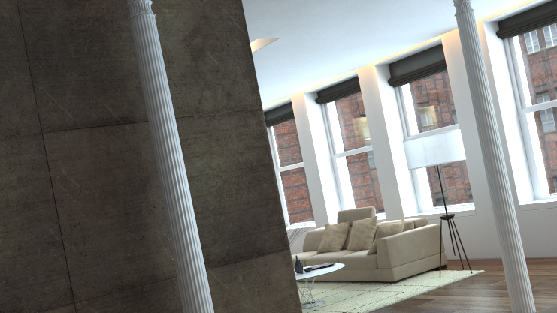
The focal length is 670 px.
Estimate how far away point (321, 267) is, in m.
8.056
